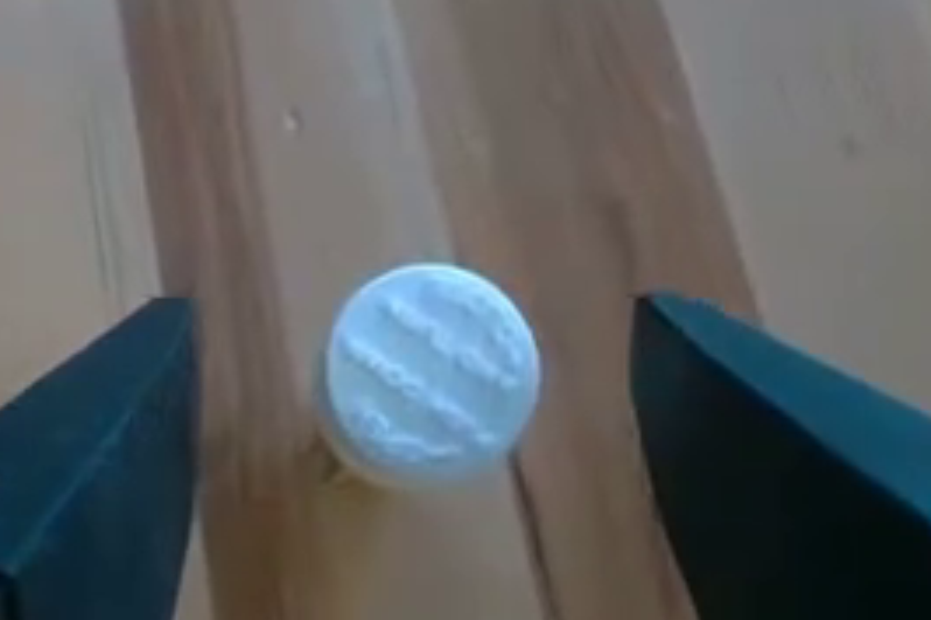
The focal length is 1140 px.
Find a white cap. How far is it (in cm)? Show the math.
Position in the image: (432, 352)
Edge pixels: (428, 264), (428, 481)
Size in pixels = 481 - 264 = 217 px
Actual size ≈ 1.8 cm
Depth = focal length · actual size / size in pixels = 1140 · 1.8 / 217 = 9.5 cm
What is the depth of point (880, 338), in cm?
17.3
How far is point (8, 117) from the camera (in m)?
0.17
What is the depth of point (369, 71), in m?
0.18
